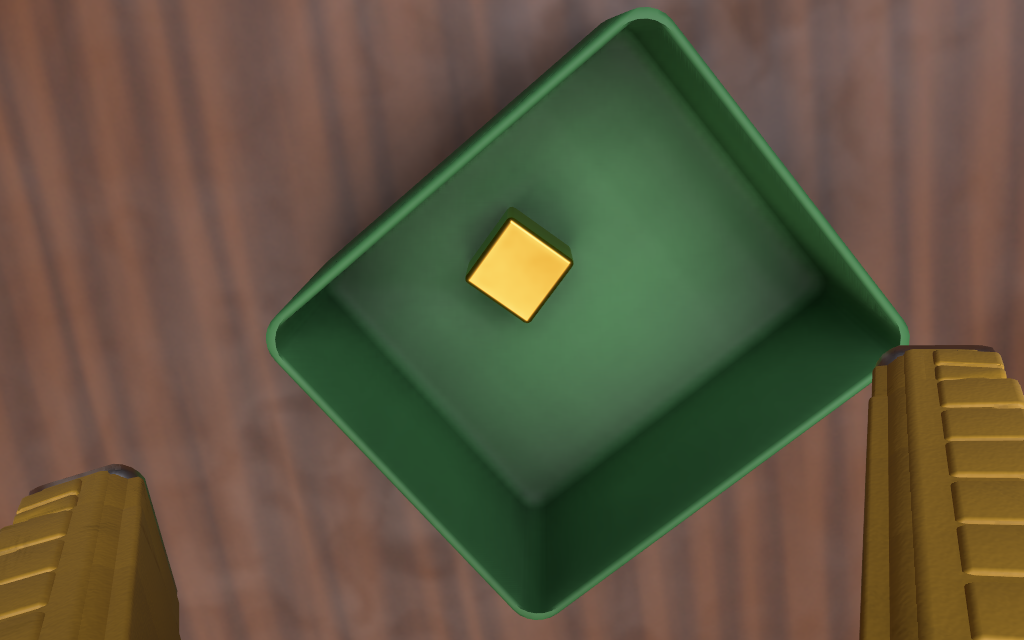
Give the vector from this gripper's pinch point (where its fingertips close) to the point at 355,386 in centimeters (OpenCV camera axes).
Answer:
(-5.2, -0.6, 15.1)

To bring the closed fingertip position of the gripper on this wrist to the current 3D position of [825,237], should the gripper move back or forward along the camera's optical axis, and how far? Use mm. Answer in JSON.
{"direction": "forward", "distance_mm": 111}

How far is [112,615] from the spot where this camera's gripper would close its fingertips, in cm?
7.0

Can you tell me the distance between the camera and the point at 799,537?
0.388m

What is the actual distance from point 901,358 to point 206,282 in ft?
0.905

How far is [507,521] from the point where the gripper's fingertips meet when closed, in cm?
19.0

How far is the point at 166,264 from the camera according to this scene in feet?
1.183

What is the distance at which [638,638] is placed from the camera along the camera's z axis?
0.401 m

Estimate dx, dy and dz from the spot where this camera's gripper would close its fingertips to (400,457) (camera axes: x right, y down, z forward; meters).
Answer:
(-0.036, 0.016, 0.142)

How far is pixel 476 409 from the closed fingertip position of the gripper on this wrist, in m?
0.206

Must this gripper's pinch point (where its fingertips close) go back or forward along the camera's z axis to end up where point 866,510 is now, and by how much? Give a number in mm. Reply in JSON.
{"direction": "back", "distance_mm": 54}

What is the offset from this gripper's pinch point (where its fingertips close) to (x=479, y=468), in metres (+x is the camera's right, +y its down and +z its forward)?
(-0.012, 0.029, 0.198)

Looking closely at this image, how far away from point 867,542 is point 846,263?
186 mm

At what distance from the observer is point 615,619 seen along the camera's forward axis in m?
0.399

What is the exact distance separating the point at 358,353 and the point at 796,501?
184 millimetres

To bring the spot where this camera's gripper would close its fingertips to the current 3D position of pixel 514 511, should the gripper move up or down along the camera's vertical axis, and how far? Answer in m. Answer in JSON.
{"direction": "down", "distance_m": 0.045}

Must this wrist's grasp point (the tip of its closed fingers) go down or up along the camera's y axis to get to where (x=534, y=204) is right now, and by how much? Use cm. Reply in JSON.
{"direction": "up", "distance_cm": 7.0}

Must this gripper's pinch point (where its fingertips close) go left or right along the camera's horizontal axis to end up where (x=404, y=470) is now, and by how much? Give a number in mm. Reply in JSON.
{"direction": "left", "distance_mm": 34}

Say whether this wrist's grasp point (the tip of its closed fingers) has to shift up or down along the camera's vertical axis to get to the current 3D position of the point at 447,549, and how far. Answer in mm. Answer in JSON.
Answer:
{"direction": "down", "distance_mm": 66}

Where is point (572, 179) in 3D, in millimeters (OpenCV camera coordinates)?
(22, -51, 347)
